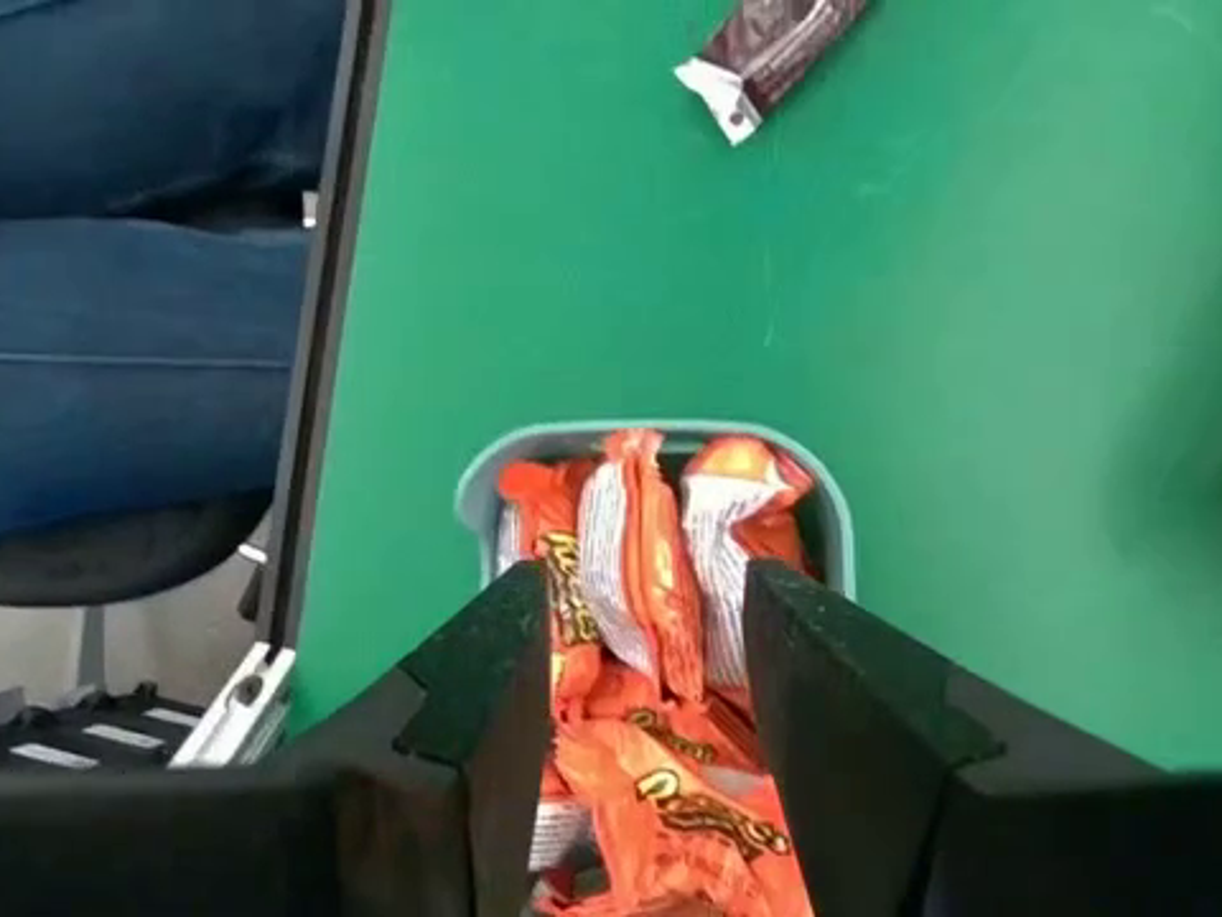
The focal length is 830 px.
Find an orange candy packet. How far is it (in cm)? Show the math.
Position in the image: (640, 584)
Edge pixels: (606, 440), (663, 683)
Apparent span = √((663 − 606)² + (683 − 440)²) = 250 px
Actual span ≈ 6.2 cm
Depth = focal length × actual span / apparent span = 830 × 6.2 / 250 = 20.6 cm
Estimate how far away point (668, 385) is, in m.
0.273
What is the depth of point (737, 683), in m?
0.218
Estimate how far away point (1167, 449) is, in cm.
23.2
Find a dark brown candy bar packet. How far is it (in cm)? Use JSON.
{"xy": [742, 64], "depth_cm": 26.3}
